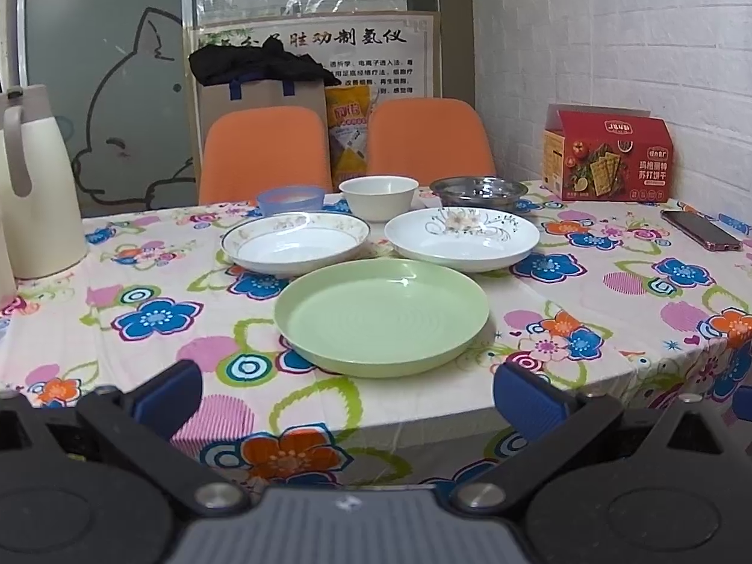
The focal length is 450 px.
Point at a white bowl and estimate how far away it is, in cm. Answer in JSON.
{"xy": [380, 195], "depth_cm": 59.5}
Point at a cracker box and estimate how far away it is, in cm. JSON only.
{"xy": [605, 161], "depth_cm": 66.7}
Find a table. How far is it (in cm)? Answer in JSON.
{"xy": [37, 337], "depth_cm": 35.5}
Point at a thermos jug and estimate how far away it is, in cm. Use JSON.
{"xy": [32, 181], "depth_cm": 45.5}
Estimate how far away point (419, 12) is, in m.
1.482
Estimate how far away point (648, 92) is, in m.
0.703
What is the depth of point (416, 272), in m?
0.441
